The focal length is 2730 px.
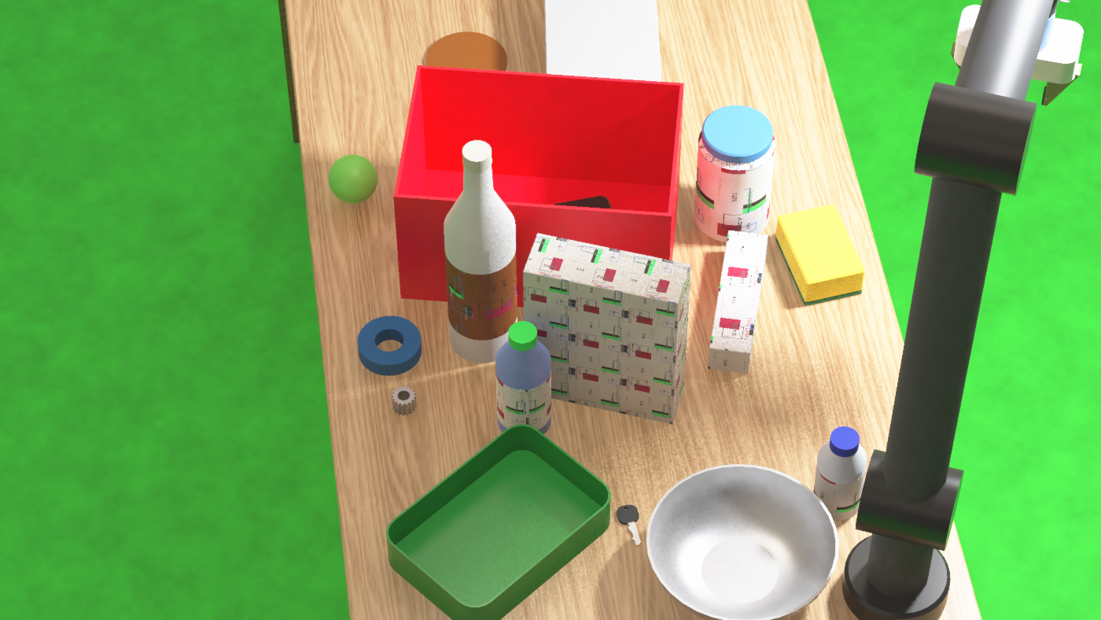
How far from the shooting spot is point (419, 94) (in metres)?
3.08

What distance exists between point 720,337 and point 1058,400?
3.728ft

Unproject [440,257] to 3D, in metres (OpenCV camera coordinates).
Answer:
(-0.122, -0.058, 3.014)

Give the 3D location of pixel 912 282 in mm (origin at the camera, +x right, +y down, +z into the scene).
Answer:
(546, -42, 4121)

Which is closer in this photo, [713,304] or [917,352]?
[917,352]

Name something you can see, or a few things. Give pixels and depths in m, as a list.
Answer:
- tray (498, 525): 2.870 m

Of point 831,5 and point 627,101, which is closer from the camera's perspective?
point 627,101

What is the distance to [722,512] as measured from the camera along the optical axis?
2865 millimetres

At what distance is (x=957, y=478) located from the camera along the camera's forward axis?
2661 mm

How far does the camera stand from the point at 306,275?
4133 millimetres

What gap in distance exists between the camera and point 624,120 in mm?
3101

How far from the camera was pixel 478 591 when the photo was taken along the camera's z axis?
2.82 m

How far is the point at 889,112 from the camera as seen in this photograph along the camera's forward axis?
171.19 inches

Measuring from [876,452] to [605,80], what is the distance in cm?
59.9

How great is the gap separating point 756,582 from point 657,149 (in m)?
0.57

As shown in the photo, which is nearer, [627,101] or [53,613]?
[627,101]

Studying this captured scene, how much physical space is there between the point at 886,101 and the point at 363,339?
1584mm

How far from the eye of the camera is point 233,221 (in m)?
4.20
